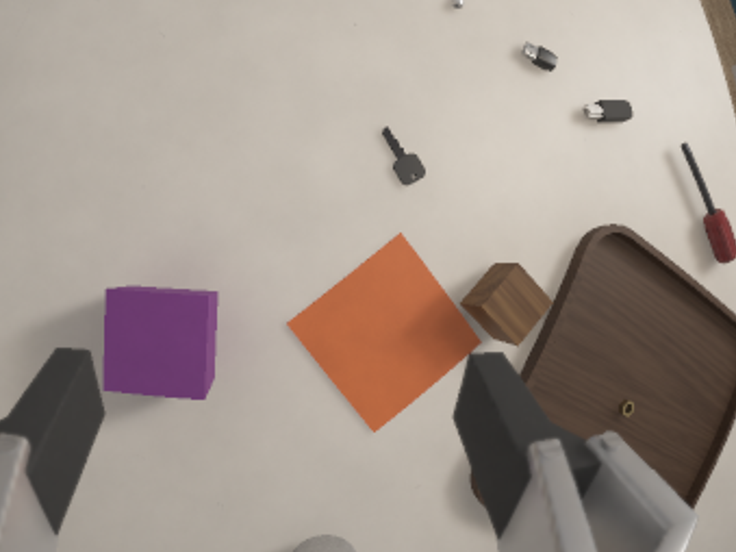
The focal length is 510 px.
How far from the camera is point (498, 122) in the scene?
38.7 cm

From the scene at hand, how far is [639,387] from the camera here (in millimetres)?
415

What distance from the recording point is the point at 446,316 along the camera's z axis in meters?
0.376

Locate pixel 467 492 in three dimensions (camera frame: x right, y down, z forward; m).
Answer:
(0.085, 0.173, 0.385)

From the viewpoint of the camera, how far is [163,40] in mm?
334

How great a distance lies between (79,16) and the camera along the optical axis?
12.54 inches

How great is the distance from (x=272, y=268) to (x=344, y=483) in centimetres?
17.0

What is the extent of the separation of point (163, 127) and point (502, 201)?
0.261m

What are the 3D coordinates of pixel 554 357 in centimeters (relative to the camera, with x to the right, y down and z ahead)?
(15.2, 6.7, 39.5)

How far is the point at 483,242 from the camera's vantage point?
15.13 inches

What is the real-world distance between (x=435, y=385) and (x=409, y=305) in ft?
0.213

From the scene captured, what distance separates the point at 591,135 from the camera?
1.332 feet

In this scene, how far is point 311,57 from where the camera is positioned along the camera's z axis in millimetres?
357

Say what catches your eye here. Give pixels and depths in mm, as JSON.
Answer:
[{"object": "plug", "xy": [539, 57], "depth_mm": 383}, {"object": "key", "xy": [404, 161], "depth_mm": 367}, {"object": "tile", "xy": [385, 333], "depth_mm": 367}, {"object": "cube", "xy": [506, 303], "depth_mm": 345}, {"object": "tray", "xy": [641, 359], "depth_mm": 415}]
